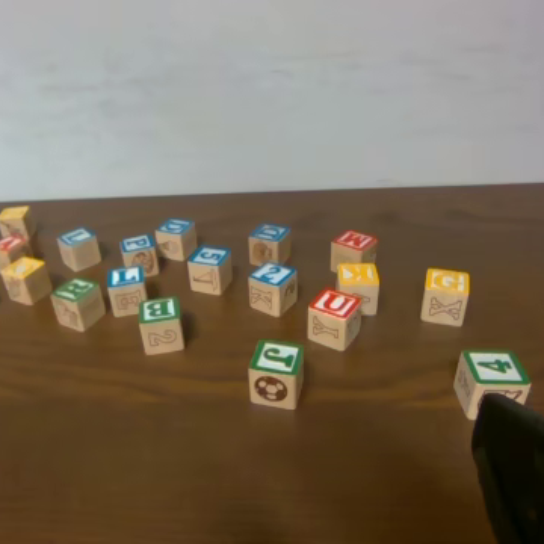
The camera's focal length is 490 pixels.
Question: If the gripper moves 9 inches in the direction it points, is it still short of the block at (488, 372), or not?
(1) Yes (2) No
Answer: (2)

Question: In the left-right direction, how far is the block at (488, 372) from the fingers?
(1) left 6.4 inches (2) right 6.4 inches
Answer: (2)

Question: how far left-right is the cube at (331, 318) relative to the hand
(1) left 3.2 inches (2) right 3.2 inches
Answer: (2)

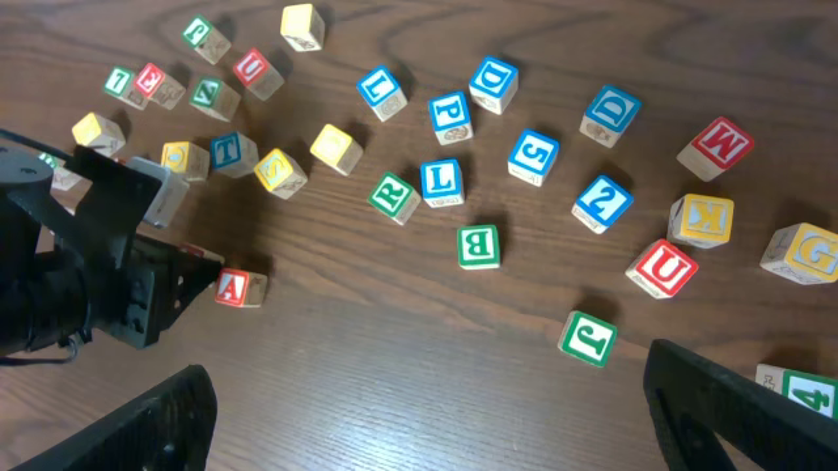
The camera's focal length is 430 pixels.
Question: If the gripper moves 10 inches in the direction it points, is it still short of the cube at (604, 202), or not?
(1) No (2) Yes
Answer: (1)

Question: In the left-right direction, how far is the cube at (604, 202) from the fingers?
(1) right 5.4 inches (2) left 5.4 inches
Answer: (1)

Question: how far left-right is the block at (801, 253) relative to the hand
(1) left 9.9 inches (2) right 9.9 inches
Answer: (2)

